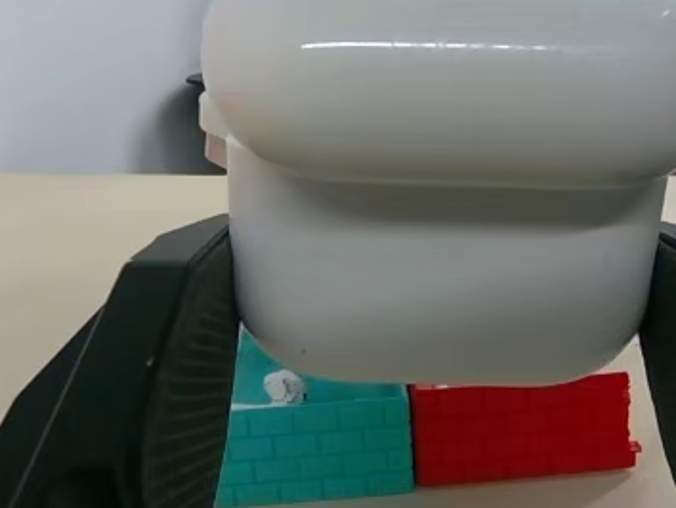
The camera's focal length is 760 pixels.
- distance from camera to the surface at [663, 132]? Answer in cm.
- 7.1 centimetres
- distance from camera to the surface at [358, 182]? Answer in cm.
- 8.0 centimetres
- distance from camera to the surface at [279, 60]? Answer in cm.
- 7.1 centimetres
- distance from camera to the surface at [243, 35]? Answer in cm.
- 7.3 centimetres
